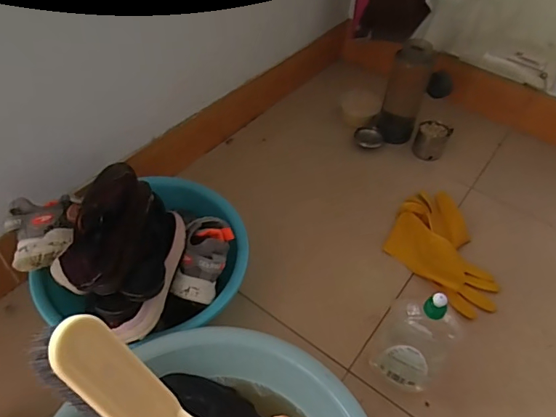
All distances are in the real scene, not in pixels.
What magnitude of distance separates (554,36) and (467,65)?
249mm

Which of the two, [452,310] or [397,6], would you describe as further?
[397,6]

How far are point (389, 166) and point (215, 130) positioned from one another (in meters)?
0.484

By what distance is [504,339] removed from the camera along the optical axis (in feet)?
2.954

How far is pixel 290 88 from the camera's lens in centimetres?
134.2

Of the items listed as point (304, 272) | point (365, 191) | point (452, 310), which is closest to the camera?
point (452, 310)

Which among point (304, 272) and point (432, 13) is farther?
point (432, 13)

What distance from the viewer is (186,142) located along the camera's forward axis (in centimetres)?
111.1

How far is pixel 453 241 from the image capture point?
1.032 metres

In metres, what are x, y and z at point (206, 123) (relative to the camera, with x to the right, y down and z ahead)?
(-0.184, -0.217, 1.160)

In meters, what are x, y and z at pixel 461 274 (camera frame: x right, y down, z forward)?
(0.389, 0.141, 0.961)

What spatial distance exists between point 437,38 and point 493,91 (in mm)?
246

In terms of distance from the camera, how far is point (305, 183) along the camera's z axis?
1183 millimetres

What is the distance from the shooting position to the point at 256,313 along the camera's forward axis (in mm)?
898

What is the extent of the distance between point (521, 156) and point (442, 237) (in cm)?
44.1

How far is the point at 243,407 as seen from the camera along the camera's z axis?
0.448m

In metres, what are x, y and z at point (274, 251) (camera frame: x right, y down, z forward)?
(-0.009, 0.102, 1.070)

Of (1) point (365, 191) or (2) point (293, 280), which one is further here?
(1) point (365, 191)

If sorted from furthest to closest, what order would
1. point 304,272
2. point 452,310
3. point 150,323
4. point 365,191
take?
1. point 365,191
2. point 304,272
3. point 452,310
4. point 150,323

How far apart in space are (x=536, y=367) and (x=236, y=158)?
32.86 inches

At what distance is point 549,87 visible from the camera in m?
1.322

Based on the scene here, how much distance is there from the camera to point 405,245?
3.322 ft

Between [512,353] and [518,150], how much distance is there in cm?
61.5
